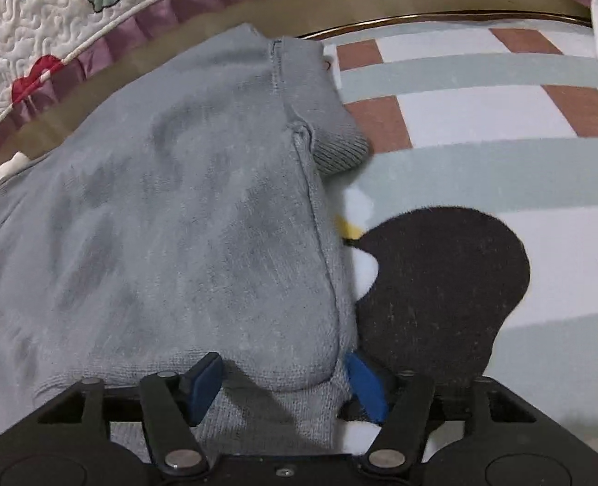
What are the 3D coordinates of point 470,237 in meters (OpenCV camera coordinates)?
(0.100, -0.005, 0.181)

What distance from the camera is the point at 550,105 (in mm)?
214

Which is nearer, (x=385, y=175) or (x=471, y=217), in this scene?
(x=471, y=217)

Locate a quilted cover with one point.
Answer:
[11, 44]

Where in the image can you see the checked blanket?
(496, 113)

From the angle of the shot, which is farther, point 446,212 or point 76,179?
point 76,179

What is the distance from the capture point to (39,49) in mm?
349

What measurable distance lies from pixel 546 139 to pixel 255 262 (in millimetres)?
231

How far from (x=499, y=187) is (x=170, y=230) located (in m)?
0.228

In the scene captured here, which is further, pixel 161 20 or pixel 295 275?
pixel 161 20

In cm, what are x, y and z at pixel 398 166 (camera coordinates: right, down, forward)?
(6.9, -5.4, 22.6)

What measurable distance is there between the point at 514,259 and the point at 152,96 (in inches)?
16.07

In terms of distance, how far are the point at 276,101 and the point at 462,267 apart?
0.653ft

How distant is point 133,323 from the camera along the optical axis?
200 mm

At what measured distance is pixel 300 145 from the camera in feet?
0.731

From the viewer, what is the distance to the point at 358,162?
0.762ft

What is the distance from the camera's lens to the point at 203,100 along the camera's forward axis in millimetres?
305

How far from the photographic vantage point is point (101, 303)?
0.218 m

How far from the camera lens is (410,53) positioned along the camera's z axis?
0.300m
